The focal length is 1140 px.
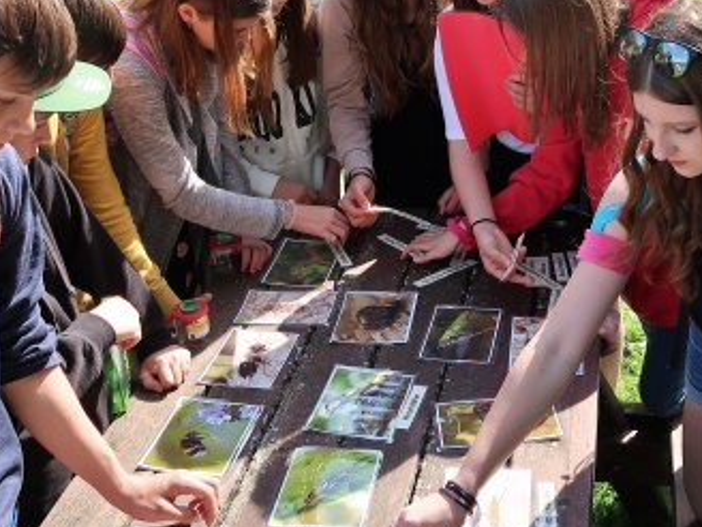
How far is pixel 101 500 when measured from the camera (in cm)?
252

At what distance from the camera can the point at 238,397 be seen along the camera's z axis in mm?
2835

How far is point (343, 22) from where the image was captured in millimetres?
4036

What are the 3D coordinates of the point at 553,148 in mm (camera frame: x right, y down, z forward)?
(603, -341, 3348)

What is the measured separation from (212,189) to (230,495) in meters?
1.27

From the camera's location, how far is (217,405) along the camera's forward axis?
280cm

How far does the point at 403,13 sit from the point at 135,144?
1.14 meters

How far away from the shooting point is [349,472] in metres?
2.52

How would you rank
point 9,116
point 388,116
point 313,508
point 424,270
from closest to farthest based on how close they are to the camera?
point 9,116, point 313,508, point 424,270, point 388,116

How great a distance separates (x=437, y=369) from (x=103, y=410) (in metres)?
0.82

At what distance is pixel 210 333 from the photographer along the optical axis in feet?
10.3

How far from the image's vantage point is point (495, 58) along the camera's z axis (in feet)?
11.4

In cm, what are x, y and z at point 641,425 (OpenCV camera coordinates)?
(91, 51, 356)

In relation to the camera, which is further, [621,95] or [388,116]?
[388,116]

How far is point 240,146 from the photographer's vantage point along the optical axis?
152 inches

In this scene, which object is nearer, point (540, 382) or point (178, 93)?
point (540, 382)

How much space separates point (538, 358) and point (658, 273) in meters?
0.46

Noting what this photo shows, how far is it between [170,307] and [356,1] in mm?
1418

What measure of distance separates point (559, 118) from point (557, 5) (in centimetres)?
36

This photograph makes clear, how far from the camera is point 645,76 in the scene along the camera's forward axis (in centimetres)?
238

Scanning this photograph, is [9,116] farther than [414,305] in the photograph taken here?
No

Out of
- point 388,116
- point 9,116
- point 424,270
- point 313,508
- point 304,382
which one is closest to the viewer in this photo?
point 9,116
